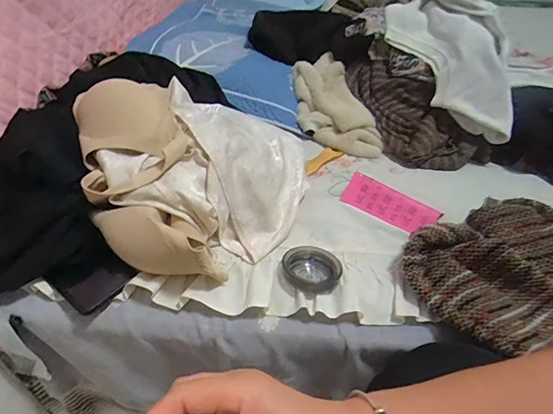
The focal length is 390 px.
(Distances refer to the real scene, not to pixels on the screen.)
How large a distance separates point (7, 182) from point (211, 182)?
0.262 meters

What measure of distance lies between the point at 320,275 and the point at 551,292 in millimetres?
266

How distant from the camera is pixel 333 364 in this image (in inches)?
18.65

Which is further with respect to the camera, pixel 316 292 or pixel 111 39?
pixel 111 39

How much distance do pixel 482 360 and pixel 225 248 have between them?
1.073 ft

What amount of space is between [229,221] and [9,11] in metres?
0.486

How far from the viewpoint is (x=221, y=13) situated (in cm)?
111.0

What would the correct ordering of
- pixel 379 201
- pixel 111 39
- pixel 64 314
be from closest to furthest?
pixel 64 314, pixel 379 201, pixel 111 39

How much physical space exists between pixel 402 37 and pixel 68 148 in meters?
0.719

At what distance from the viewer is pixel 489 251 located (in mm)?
464

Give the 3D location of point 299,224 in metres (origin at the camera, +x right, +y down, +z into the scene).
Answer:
(0.035, 0.026, 0.582)

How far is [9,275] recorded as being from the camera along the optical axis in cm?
46.2

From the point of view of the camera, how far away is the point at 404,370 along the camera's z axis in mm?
458

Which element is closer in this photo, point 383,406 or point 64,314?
point 383,406

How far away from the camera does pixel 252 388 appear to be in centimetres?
24.9

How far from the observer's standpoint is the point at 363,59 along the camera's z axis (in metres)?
0.906

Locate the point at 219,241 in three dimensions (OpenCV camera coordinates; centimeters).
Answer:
(-7.7, 4.6, 53.0)

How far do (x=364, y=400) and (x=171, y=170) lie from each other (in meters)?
0.336

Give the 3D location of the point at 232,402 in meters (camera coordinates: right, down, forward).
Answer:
(-0.027, 0.120, 0.241)

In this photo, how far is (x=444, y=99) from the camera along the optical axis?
787 millimetres

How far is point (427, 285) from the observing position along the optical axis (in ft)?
1.519

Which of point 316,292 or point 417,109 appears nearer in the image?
point 316,292

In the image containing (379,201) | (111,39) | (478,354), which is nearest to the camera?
(478,354)
